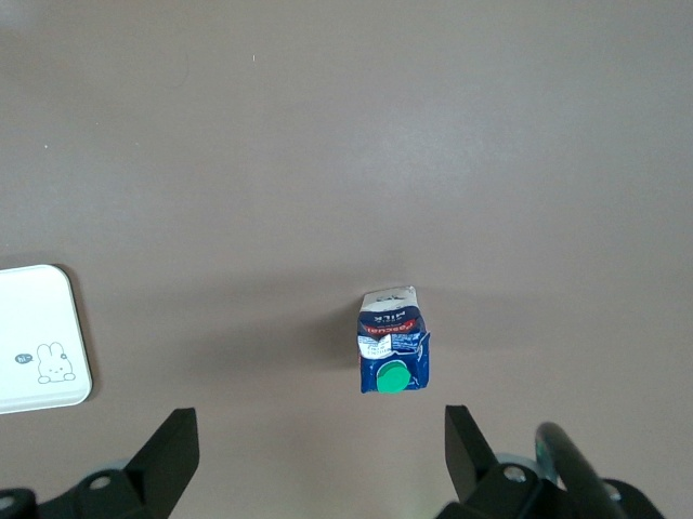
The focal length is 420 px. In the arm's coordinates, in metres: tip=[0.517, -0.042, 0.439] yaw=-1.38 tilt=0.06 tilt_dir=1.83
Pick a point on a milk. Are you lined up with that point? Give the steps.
Milk: pixel (393, 353)
Going straight down, the gripper lands at: (358, 266)
Offset right in the image ~ 0.040 m
Offset up in the image ~ -0.060 m
Image right, in the arm's axes = (cos(yaw), sin(yaw)) = (cos(-1.38), sin(-1.38)) = (0.190, -0.982)
Image up, in the arm's axes = (-sin(yaw), cos(yaw)) = (0.982, 0.190)
Move = offset right * image right + offset up * image up = 0.040 * (0.190, -0.982) + (-0.060) * (0.982, 0.190) = (-0.051, -0.051) m
Goal = tip + move = (0.517, -0.042) + (-0.051, -0.051) = (0.466, -0.093) m
Distance to move = sqrt((-0.051)**2 + (-0.051)**2) = 0.072 m
Lined up (within 0.02 m)? 0.072 >= 0.02, so no
